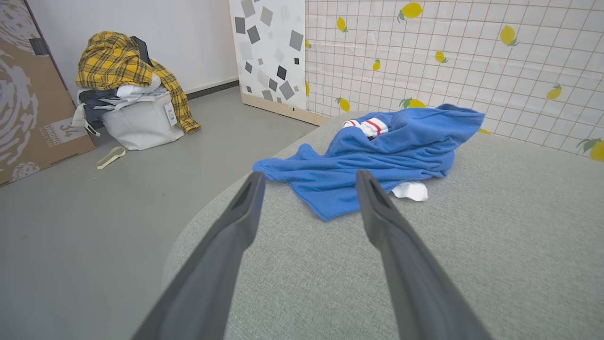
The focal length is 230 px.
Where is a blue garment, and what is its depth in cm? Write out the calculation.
Position in the image: (407, 155)
Edge pixels: (292, 189), (483, 116)
Span in the image = √((483 - 292)² + (189 - 116)²) = 204 px
Real span ≈ 25.9 cm
Depth = focal length · real span / span in the image = 230 · 25.9 / 204 = 29.2 cm
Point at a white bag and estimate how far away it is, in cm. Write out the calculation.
Position in the image: (137, 124)
Edge pixels: (135, 103), (149, 147)
Span in the image = √((149 - 135)² + (147 - 103)²) = 46 px
Real span ≈ 22.7 cm
Depth = focal length · real span / span in the image = 230 · 22.7 / 46 = 113.5 cm
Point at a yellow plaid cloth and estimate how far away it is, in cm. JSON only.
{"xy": [112, 67], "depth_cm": 95.3}
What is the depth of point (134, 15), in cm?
131.0
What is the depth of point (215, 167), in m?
1.022
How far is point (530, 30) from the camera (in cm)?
64.9
